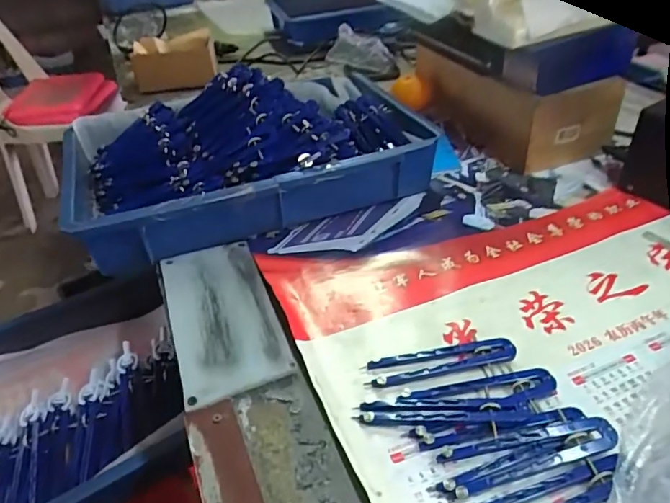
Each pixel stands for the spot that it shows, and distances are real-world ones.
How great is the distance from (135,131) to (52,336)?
299 mm

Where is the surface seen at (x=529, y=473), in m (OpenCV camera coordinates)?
(0.130, 0.149, 0.336)

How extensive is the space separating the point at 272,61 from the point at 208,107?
0.47 m

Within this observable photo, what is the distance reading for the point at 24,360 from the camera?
0.64 m

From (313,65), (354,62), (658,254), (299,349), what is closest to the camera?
(299,349)

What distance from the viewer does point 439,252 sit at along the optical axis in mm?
532

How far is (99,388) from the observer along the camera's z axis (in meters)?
0.59

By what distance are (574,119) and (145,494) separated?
2.140 ft

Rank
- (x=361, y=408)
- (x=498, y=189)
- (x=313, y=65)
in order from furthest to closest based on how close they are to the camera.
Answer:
(x=313, y=65) > (x=498, y=189) > (x=361, y=408)

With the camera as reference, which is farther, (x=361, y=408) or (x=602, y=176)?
(x=602, y=176)

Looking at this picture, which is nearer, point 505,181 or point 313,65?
point 505,181

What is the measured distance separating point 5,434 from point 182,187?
1.146 ft

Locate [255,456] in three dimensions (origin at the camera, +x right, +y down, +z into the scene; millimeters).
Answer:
(-58, 149, 364)

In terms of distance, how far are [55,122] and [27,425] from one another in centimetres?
130.8

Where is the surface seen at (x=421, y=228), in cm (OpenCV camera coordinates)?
(9.9, -2.6, 57.0)

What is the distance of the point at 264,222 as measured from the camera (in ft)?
1.84

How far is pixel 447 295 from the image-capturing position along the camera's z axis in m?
0.48

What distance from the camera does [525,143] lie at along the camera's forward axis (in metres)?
0.63

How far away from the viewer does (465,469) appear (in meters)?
0.34

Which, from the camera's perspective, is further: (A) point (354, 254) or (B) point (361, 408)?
(A) point (354, 254)

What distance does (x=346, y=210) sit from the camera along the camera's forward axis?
1.967 feet

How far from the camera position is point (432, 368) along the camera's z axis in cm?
41.2

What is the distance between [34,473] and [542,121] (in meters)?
0.68
